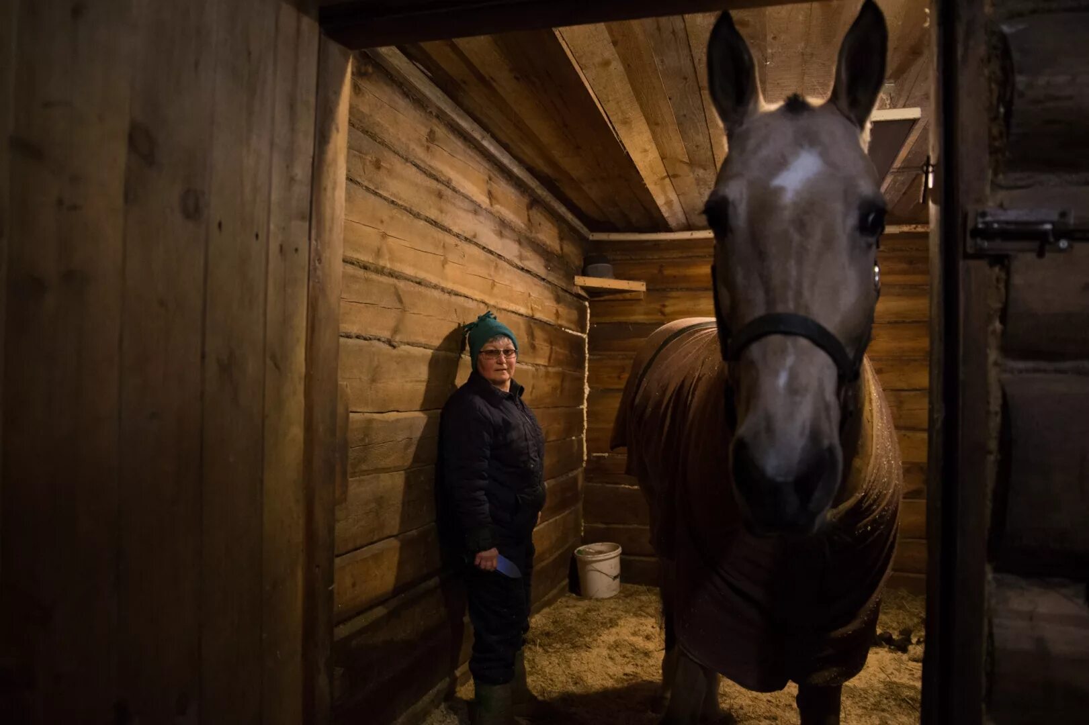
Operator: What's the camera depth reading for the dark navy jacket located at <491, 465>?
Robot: Somewhere near 10.0 feet.
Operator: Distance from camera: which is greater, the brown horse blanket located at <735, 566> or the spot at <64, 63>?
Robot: My answer is the brown horse blanket located at <735, 566>.
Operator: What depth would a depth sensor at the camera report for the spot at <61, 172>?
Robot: That's 4.4 feet.
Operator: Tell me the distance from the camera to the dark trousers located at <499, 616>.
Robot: It's 9.8 feet away.
